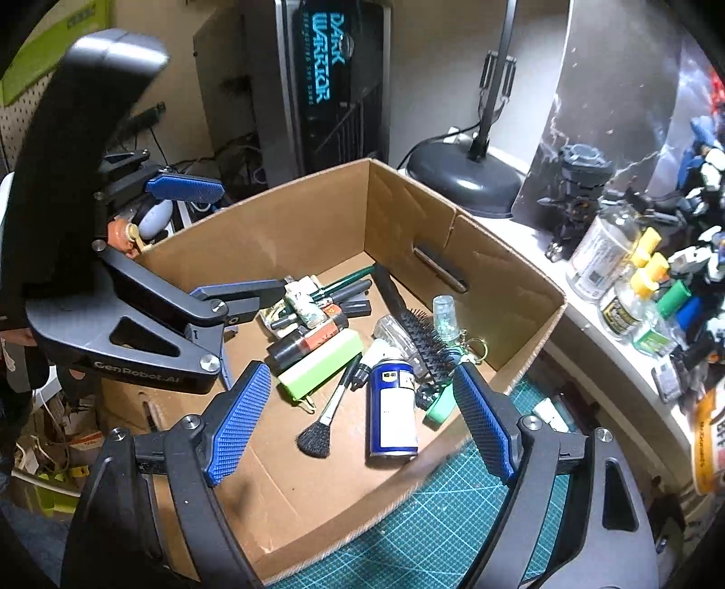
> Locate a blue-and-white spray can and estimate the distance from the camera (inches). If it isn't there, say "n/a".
(393, 408), 9.3 inches
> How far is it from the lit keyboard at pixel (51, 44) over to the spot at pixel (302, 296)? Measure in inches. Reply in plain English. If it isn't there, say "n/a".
n/a
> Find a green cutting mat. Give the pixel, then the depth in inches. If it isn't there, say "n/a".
(453, 521), 7.8 inches
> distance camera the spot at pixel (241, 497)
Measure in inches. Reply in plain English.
8.1 inches or so.
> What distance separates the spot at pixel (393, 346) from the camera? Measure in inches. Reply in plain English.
I'd say 11.7 inches.
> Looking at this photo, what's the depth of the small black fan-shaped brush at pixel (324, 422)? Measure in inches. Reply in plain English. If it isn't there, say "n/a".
About 10.1 inches.
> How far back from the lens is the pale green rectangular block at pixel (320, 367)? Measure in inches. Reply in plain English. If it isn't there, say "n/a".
Estimated at 11.0 inches.
